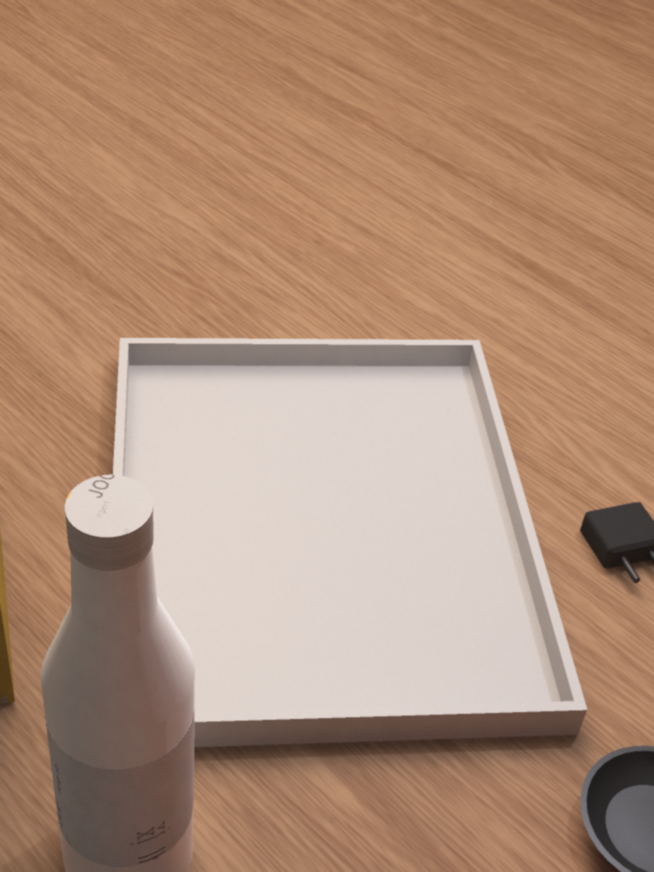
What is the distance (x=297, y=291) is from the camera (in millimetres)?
924

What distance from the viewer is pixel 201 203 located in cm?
100.4

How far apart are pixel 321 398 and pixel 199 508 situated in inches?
5.17

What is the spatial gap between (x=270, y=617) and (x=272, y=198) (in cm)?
44.2

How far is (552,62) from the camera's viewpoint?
1.25m

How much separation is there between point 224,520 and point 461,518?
144mm

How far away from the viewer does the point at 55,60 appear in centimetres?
116.7

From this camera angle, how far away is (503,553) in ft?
2.42

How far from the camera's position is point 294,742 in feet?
2.08

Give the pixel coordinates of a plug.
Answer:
(620, 536)

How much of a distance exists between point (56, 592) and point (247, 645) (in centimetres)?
11.3

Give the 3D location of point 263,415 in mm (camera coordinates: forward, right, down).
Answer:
(813, -42, -13)

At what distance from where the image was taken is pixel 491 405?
2.657ft

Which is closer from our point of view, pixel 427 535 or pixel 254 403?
pixel 427 535

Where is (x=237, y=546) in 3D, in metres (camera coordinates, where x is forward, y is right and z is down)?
(0.726, -0.053, 0.064)

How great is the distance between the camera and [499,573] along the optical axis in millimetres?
727

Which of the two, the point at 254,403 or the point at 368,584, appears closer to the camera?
the point at 368,584
